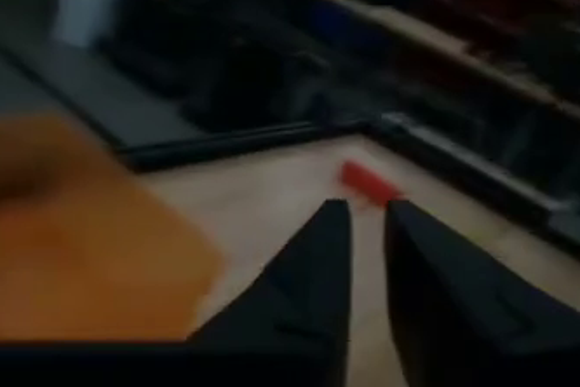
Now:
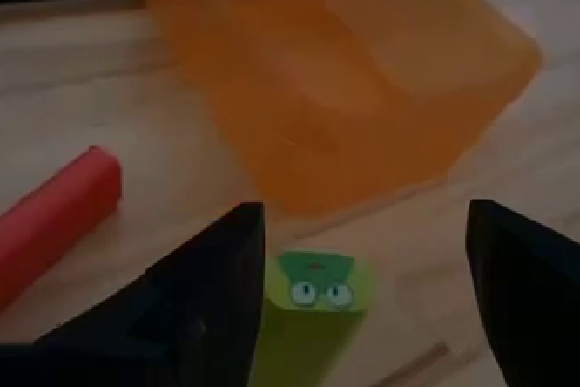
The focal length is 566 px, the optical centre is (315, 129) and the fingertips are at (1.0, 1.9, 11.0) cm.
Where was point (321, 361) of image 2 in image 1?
out of view
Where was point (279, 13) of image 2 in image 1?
[3, 232]
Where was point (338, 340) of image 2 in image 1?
out of view
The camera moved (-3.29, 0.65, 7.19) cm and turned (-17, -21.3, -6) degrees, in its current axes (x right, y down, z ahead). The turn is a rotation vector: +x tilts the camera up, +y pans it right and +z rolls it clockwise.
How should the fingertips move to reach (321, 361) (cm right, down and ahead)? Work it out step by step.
Same point in image 1: out of view, so can't triangulate
Estimated depth ≈ 14.3 cm
Right of the camera = (x - centre x) * depth / focal length = (321 - 315) * 14.3 / 566 = 0.2 cm
Down from the camera = (y - centre y) * depth / focal length = (361 - 129) * 14.3 / 566 = 5.9 cm
Offset = (right, down, depth) - fingertips = (0.2, 5.9, 14.3) - (1.0, 1.9, 11.0) = (-0.8, 4.0, 3.3) cm
Would the fingertips close on that exact spot? no
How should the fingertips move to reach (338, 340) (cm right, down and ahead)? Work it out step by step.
Same point in image 1: out of view, so can't triangulate
Estimated depth ≈ 13.6 cm
Right of the camera = (x - centre x) * depth / focal length = (338 - 315) * 13.6 / 566 = 0.6 cm
Down from the camera = (y - centre y) * depth / focal length = (340 - 129) * 13.6 / 566 = 5.1 cm
Offset = (right, down, depth) - fingertips = (0.6, 5.1, 13.6) - (1.0, 1.9, 11.0) = (-0.4, 3.2, 2.6) cm
Would the fingertips close on that exact spot? no
